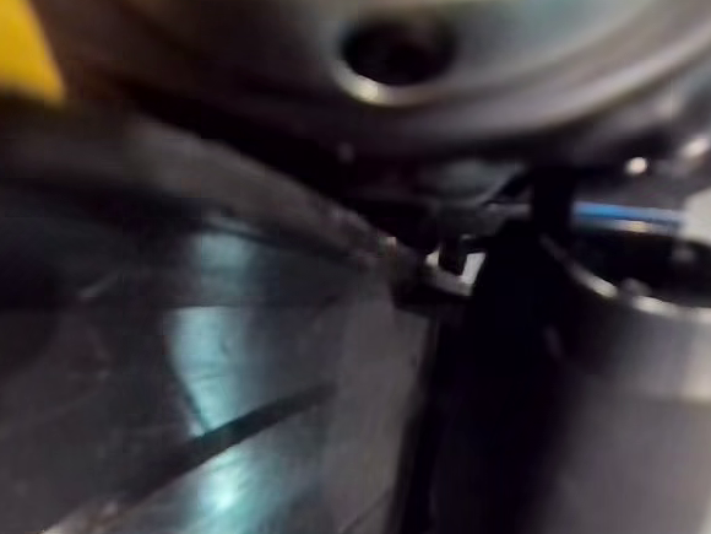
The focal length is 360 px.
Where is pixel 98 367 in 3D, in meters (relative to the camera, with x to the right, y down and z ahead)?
(-0.043, 0.017, 0.063)

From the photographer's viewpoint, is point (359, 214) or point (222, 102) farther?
point (359, 214)

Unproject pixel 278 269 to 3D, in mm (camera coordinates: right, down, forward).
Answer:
(-15, 1, 73)

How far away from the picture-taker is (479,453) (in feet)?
0.184

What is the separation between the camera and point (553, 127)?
0.144ft

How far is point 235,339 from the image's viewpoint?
7.7 centimetres

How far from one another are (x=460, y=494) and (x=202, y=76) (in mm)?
69

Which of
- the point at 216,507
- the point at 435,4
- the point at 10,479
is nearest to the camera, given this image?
the point at 435,4

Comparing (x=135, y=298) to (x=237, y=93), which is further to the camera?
(x=135, y=298)

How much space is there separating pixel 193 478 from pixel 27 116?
0.068 meters

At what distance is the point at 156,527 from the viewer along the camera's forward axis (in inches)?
2.76

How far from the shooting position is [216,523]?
0.249 feet

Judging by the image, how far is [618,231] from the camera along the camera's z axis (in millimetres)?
45

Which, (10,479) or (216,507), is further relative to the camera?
(216,507)

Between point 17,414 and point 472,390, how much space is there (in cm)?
6.9

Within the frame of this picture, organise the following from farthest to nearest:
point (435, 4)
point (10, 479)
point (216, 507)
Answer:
point (216, 507) > point (10, 479) > point (435, 4)

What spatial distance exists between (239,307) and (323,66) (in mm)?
50

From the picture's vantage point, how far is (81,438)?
0.062 meters

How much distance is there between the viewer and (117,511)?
0.261ft

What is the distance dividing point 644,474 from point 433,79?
5.0 cm

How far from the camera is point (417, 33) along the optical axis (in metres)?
0.037

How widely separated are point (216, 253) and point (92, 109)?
2.6 centimetres

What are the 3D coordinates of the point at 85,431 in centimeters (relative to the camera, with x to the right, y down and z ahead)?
(-4.5, 2.8, 6.2)
